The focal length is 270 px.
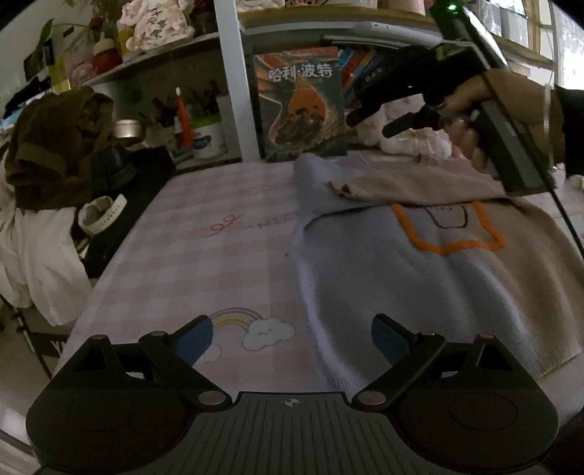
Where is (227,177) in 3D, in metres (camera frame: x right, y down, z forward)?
(-0.126, -0.142, 0.500)

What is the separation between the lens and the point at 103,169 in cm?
39.4

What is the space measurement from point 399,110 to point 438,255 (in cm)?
35.7

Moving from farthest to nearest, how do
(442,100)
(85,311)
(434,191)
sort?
(434,191)
(85,311)
(442,100)

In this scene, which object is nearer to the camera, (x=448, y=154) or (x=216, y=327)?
(x=216, y=327)

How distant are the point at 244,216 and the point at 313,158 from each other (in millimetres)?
149

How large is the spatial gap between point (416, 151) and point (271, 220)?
1.135ft

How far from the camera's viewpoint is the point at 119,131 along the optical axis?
0.493 meters

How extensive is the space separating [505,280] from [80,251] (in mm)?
559

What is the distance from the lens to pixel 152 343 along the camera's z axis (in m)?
0.083

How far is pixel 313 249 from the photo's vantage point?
0.962 feet

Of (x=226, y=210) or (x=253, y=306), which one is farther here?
(x=226, y=210)

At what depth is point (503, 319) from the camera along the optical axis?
0.179 meters

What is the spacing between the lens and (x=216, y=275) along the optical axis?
0.281 meters

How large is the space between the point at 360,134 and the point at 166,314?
0.508 metres

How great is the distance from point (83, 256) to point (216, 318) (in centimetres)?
27.4

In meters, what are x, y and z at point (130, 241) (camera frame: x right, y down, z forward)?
(-0.248, -0.015, 0.362)

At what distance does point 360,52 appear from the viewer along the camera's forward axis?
500 millimetres

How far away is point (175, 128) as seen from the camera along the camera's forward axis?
637 millimetres

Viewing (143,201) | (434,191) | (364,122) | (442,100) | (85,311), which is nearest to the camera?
(442,100)

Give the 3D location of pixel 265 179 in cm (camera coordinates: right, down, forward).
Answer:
(-4.9, -12.6, 46.9)

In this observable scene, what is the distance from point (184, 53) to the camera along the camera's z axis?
56.4cm

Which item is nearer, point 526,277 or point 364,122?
point 526,277
